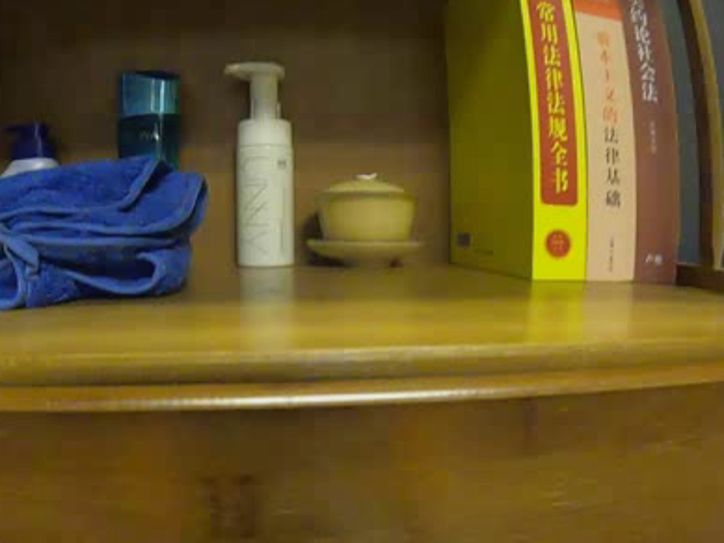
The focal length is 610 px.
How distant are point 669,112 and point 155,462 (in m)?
0.428

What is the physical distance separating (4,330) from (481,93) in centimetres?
39.7

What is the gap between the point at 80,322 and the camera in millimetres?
211

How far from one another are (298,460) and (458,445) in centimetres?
4.6

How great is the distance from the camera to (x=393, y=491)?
16.2 cm

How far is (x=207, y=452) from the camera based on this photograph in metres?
0.153

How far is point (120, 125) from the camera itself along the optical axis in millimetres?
462

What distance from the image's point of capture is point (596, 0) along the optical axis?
38.5 cm

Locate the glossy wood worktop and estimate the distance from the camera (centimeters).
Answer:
(302,341), 17.6 centimeters

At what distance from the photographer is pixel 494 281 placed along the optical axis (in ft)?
1.211

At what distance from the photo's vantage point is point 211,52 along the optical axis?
1.684 feet

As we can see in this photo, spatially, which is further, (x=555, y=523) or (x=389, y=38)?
(x=389, y=38)

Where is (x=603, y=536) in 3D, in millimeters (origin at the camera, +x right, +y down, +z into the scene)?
(84, 98, 175)

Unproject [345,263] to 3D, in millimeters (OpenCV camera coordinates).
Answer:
(-13, -8, 471)

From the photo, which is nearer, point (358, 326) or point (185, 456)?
point (185, 456)

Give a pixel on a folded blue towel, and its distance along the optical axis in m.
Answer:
(25, 235), 0.245 m

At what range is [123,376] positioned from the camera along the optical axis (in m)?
0.155

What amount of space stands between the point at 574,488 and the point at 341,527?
75 mm

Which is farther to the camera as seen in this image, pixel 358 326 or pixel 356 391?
pixel 358 326
